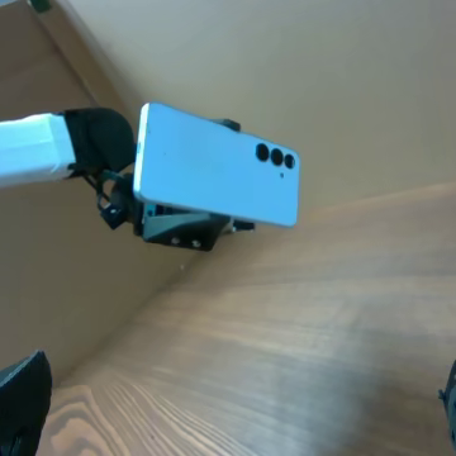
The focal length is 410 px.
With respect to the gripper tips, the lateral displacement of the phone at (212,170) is 0.029 metres to the left.
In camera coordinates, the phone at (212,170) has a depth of 0.307 metres.
